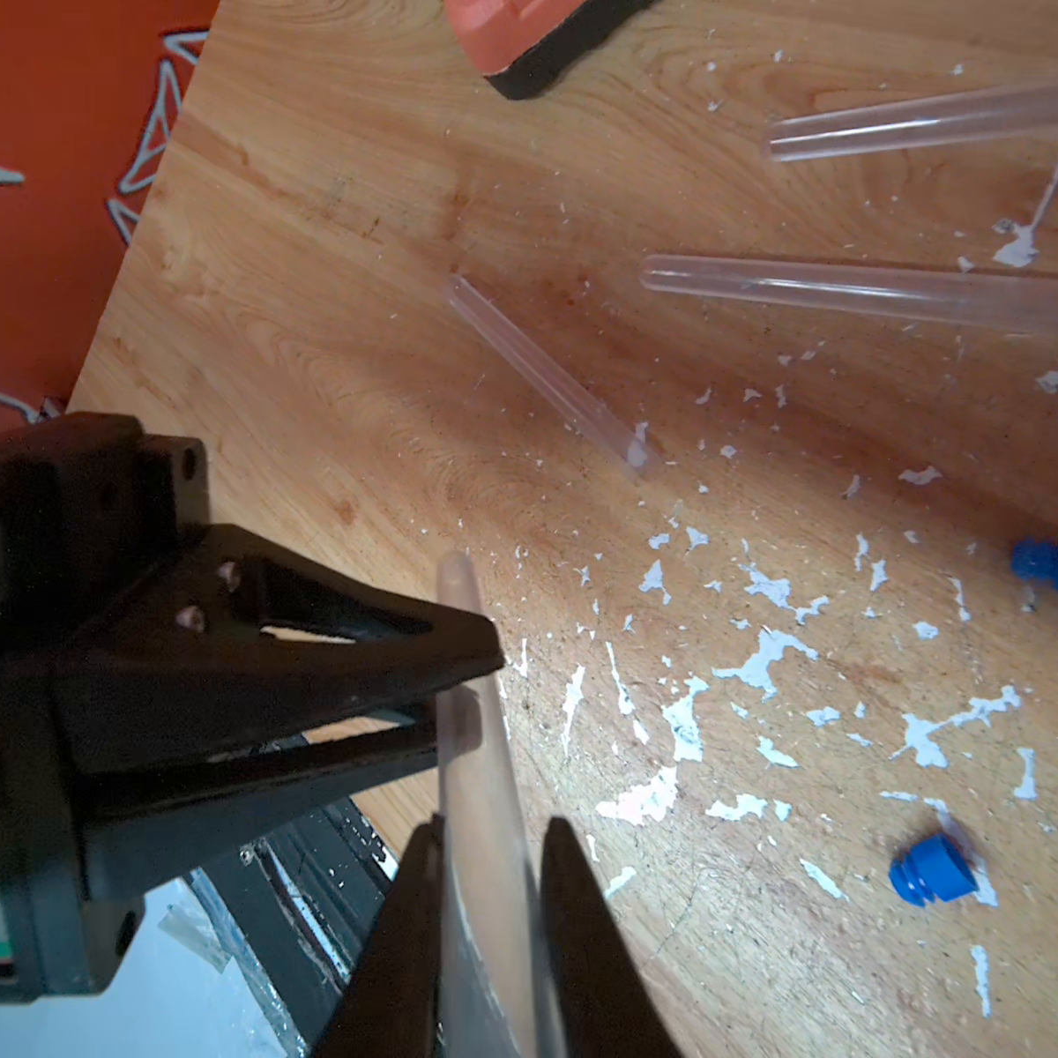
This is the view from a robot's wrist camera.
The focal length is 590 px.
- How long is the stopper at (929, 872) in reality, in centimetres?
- 2.3 centimetres
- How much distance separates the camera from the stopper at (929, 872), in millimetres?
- 188 millimetres
